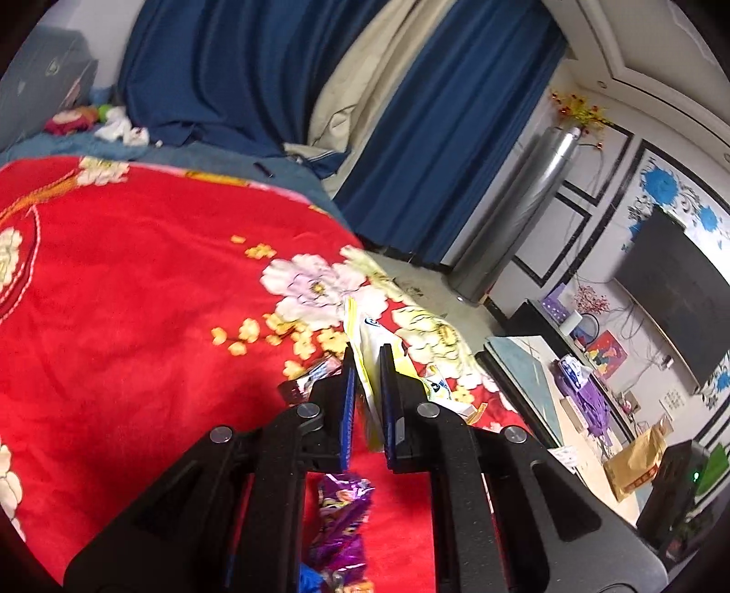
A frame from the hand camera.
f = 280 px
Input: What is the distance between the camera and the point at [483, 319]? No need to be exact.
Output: 8 ft
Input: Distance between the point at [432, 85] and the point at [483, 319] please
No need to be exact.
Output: 6 ft
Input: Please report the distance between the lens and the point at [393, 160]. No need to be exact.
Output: 6 ft
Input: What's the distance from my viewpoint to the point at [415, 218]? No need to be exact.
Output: 7 ft
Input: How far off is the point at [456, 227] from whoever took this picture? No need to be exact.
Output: 7 ft
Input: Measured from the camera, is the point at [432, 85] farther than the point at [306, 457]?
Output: yes
